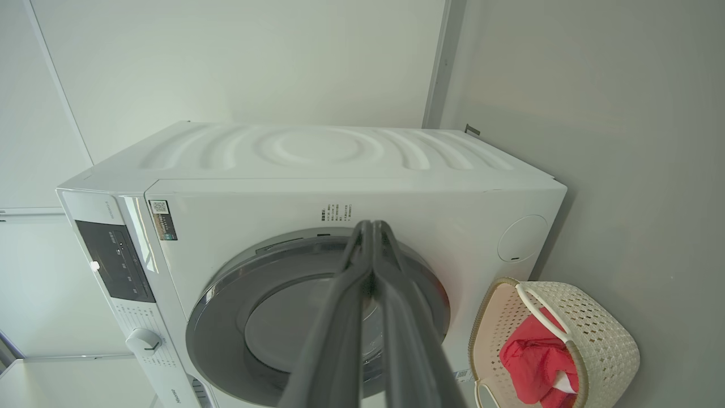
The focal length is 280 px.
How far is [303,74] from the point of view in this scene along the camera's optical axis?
0.780 metres

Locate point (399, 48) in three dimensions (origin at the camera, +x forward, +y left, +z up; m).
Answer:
(0.792, -0.109, 0.436)

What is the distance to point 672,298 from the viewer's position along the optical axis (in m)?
0.295

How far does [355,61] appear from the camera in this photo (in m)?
0.776

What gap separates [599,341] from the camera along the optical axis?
0.333 meters

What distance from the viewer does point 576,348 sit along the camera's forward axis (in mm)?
321

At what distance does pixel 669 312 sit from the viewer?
0.980 feet

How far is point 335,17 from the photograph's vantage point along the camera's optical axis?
72.9 cm

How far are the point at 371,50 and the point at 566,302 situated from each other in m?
0.736

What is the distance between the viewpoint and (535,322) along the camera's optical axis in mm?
425

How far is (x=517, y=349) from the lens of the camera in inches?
17.13

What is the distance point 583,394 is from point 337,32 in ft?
2.826

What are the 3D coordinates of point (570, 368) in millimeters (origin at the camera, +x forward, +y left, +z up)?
(380, -293, -233)

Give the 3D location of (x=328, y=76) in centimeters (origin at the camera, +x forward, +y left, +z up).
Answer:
(78.2, 9.0, 35.2)
